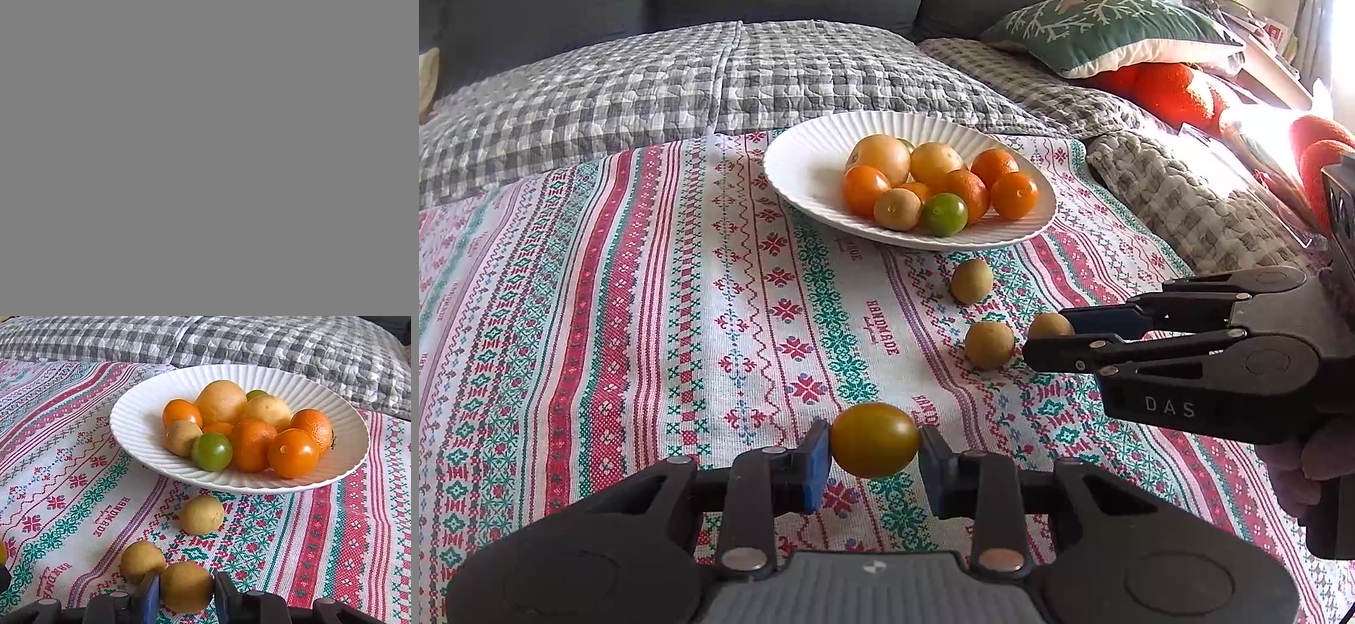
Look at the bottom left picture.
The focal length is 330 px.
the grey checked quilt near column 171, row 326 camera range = 413 millimeters
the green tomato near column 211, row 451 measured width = 27 millimeters
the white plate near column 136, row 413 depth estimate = 267 millimeters
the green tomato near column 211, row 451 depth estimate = 208 millimeters
